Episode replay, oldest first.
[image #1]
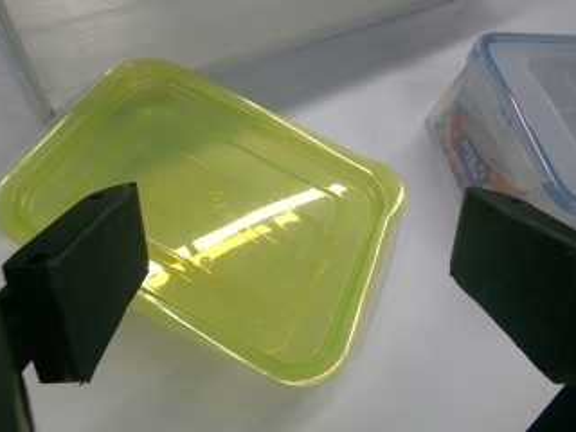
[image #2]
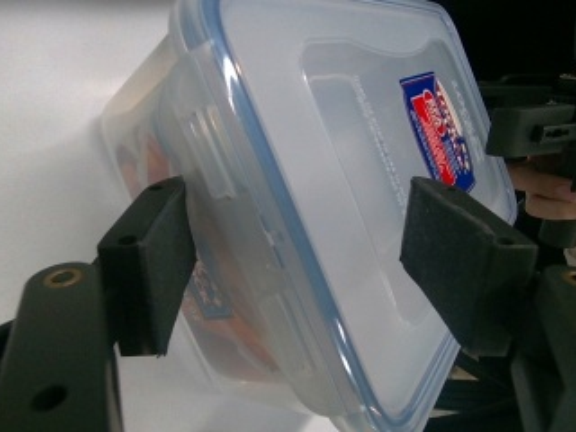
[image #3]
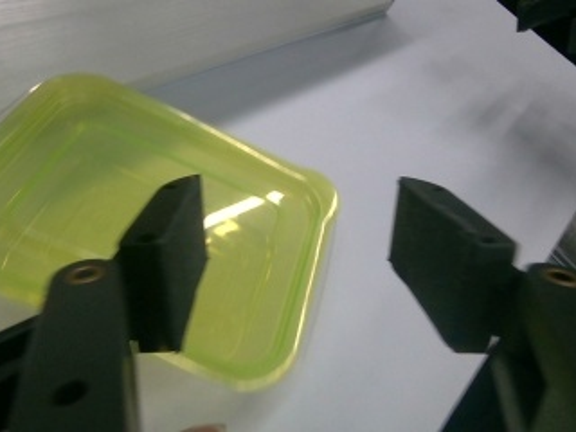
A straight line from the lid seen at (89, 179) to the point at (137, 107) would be fifty-four millimetres long.
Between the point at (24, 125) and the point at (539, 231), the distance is three hundred seventy-two millimetres.
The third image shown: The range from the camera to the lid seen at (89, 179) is two hundred twelve millimetres.
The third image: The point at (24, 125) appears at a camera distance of one hundred sixty-four millimetres.
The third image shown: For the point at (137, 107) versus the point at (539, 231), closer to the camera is the point at (137, 107).
